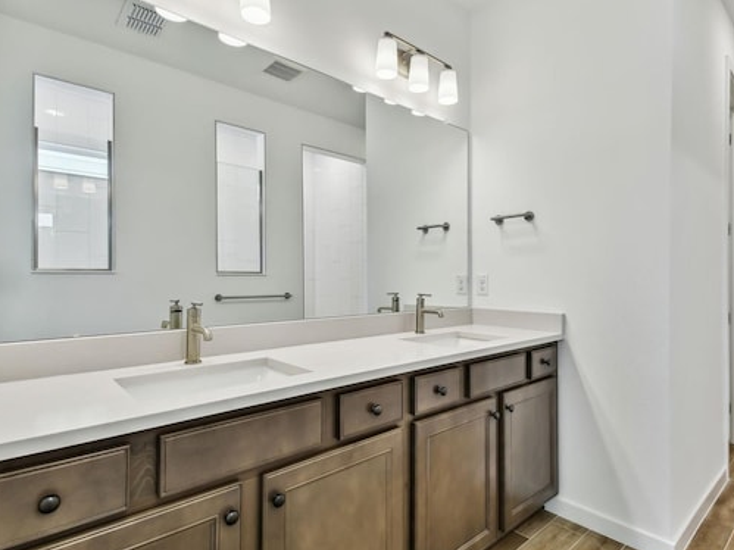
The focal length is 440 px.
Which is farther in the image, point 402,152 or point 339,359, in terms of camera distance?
point 402,152

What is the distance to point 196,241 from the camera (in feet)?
5.14

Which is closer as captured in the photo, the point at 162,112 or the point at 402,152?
the point at 162,112

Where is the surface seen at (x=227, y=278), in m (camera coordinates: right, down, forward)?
(-0.50, 0.01, 1.63)

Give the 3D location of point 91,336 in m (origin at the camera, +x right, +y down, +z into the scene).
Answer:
(-0.81, 0.18, 1.35)

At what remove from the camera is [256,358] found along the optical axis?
153 cm

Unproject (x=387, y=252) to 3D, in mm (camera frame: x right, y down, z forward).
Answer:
(108, -115, 2241)

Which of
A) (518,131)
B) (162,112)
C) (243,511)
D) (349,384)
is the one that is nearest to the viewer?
(243,511)

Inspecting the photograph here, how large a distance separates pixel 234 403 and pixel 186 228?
0.75m

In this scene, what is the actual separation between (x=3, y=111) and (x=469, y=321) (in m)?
2.10

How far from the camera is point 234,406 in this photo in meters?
1.04

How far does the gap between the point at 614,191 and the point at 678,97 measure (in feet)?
1.48

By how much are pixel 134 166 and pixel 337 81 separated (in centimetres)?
94

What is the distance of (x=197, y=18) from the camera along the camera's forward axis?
1557mm

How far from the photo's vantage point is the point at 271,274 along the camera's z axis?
1.75 meters

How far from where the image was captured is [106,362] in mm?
1352

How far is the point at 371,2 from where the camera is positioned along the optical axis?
6.81 ft

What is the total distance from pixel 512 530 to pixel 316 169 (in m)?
1.81

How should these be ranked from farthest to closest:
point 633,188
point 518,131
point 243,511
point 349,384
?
point 518,131
point 633,188
point 349,384
point 243,511

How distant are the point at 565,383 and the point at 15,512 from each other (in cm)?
205

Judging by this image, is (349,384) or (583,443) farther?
(583,443)

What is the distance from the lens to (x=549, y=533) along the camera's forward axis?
1.95 metres

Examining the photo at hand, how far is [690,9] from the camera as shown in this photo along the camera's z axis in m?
1.92
